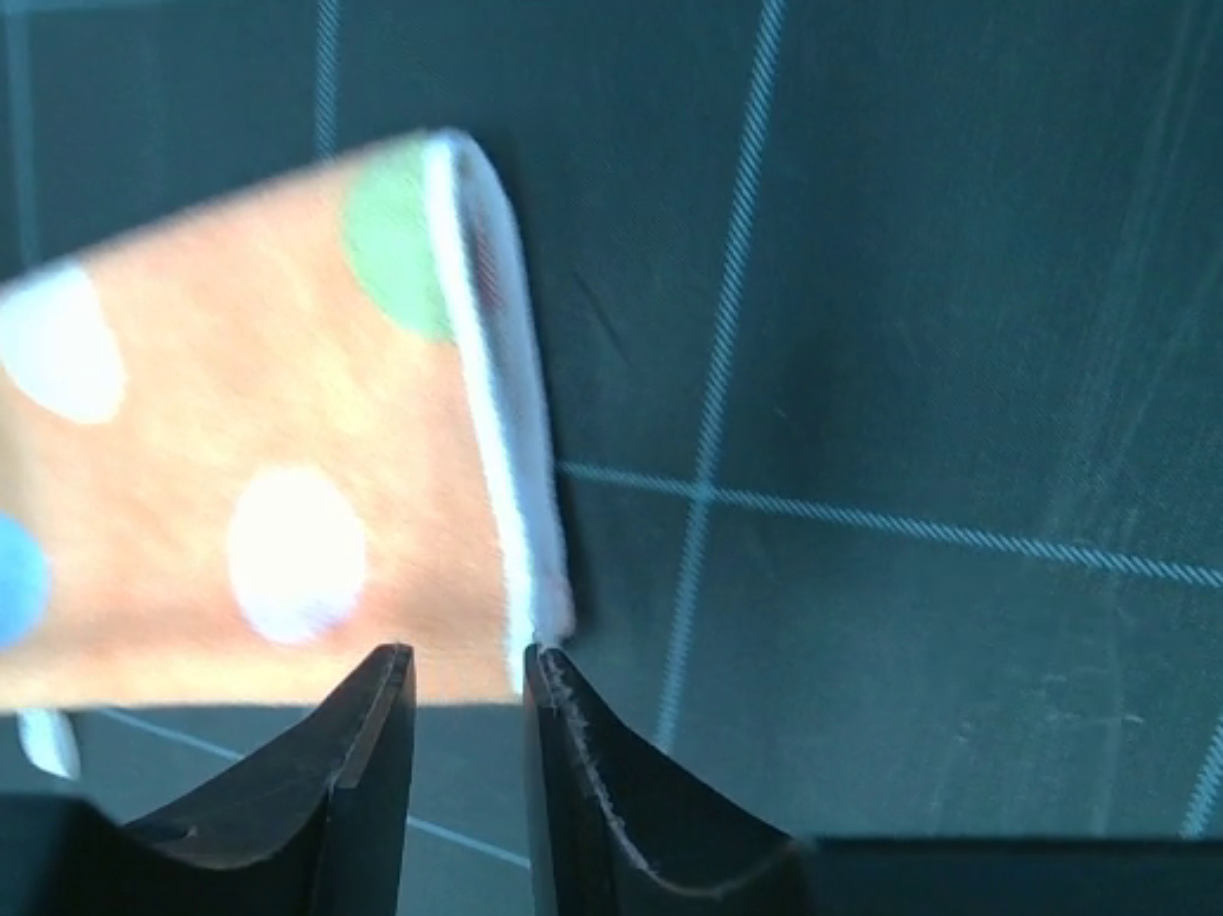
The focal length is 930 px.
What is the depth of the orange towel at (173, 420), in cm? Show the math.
Real span ≈ 12.4 cm
Endpoints: (143, 228), (218, 703)
Span in pixels = √((218 - 143)² + (703 - 228)²) = 481 px
Depth = focal length × real span / span in pixels = 930 × 12.4 / 481 = 24.0 cm
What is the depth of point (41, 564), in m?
0.28
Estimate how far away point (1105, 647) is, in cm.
17.6
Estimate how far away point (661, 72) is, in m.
0.19
